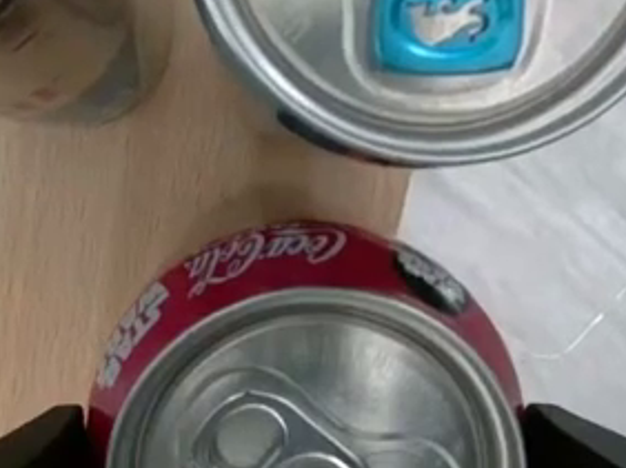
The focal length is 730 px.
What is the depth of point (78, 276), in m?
0.210
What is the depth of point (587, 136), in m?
0.243
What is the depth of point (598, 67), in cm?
7.2
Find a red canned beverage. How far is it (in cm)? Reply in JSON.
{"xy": [303, 402], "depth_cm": 9.4}
